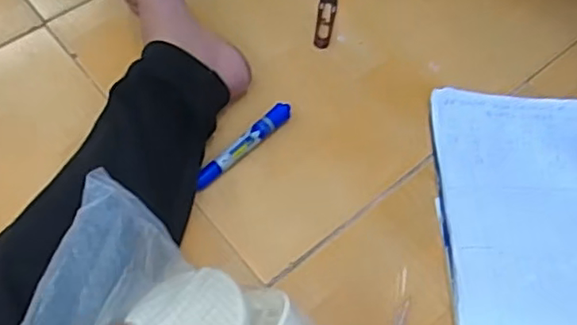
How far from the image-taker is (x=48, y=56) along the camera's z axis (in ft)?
2.23

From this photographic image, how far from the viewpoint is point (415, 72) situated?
715 millimetres

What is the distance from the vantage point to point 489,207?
0.64m

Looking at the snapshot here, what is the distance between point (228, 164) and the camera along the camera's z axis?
2.046ft

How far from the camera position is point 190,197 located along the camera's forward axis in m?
0.59

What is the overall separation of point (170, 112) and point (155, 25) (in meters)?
0.13

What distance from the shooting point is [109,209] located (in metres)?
0.46

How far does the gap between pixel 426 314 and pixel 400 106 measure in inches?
9.00

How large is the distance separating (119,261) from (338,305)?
8.77 inches

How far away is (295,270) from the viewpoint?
59.1cm

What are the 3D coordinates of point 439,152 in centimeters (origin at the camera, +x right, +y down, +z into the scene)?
(15.6, -1.0, 66.7)

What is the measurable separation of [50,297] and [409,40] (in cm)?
50.7

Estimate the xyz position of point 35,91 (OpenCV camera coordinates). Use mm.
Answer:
(-278, -77, 656)

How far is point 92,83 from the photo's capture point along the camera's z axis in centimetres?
66.5

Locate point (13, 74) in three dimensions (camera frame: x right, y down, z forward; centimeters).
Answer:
(-30.7, -9.8, 66.3)

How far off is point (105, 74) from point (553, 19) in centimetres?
55.0

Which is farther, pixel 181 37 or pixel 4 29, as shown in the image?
pixel 4 29

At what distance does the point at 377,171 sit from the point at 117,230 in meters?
0.30

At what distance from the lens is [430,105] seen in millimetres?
691
